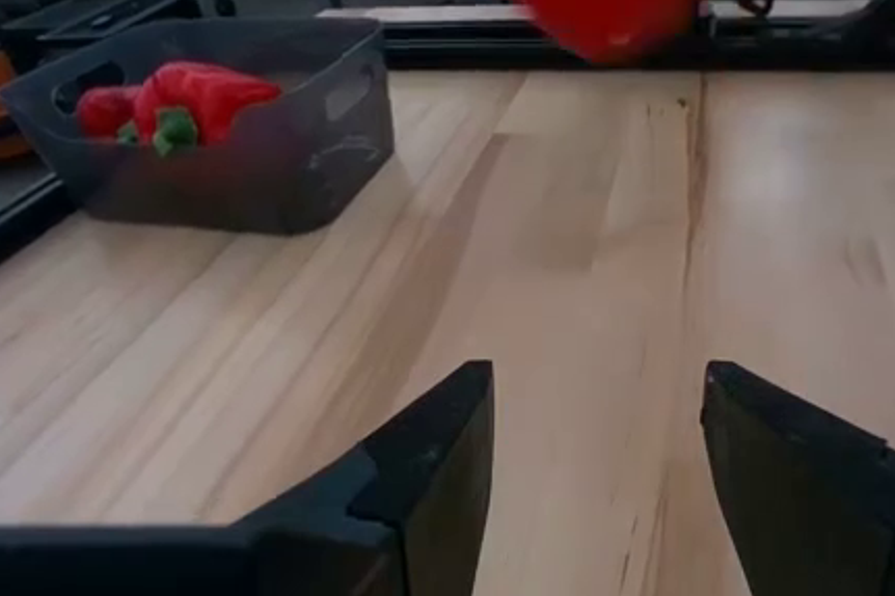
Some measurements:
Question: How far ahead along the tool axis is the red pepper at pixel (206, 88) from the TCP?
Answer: 28.0 cm

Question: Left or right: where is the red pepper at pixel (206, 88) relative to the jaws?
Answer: left

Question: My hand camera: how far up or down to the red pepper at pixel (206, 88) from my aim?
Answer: up: 3.0 cm

